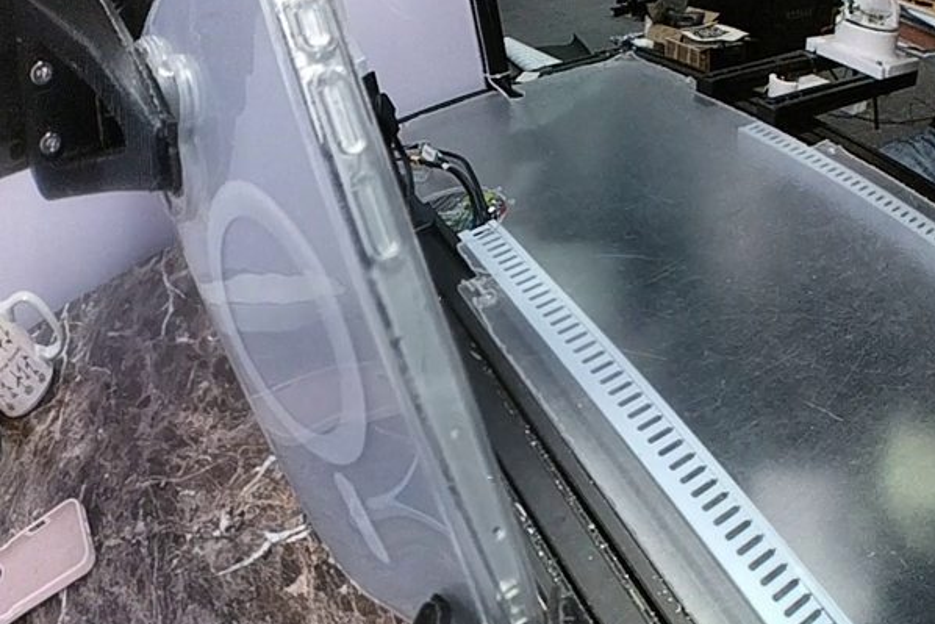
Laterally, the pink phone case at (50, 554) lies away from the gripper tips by 14 inches left.
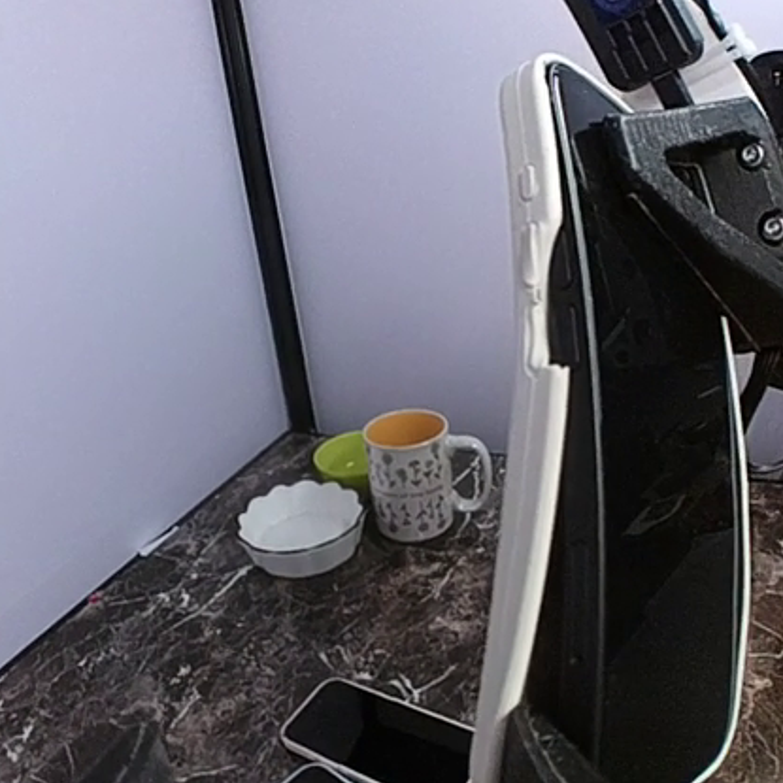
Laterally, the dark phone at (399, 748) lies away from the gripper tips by 2 inches right.
